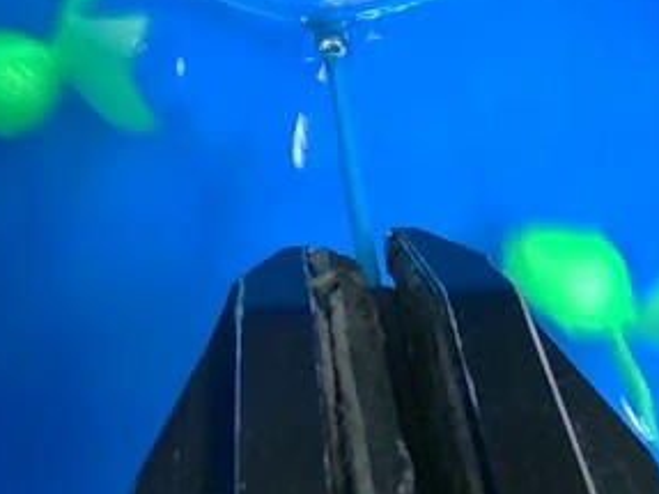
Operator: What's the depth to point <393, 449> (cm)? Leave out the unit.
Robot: 6.6
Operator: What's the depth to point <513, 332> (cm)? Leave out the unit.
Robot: 7.2
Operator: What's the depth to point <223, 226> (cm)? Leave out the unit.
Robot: 15.0
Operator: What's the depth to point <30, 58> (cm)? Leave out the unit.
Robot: 14.7
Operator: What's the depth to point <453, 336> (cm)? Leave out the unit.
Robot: 7.1
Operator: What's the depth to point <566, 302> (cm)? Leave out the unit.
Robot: 15.9
